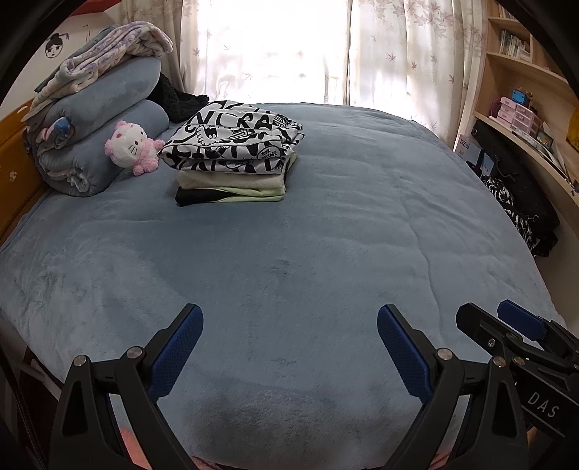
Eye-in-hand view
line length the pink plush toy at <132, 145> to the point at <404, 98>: 60.5 inches
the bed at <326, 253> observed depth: 16.4 inches
